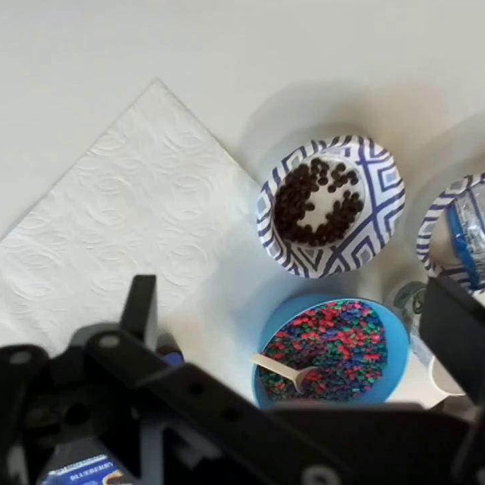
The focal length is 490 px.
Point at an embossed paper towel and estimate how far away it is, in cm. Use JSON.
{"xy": [135, 216], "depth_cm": 48.2}
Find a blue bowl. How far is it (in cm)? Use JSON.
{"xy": [300, 304], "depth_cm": 51.4}
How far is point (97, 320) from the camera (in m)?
0.523
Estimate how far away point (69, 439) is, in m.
0.114
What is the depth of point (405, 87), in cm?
47.8
